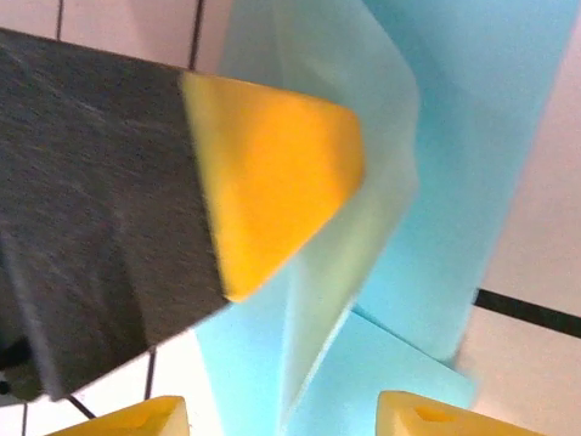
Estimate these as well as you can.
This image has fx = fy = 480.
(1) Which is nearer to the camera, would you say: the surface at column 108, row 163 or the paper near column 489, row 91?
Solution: surface at column 108, row 163
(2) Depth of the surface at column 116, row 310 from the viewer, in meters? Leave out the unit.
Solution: 0.069
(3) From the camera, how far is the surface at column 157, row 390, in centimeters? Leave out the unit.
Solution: 17.1
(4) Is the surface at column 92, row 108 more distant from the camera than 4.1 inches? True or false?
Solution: False
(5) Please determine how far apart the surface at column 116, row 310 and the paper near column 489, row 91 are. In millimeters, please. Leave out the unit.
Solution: 85
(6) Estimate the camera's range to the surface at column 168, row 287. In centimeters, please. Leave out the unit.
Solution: 7.0
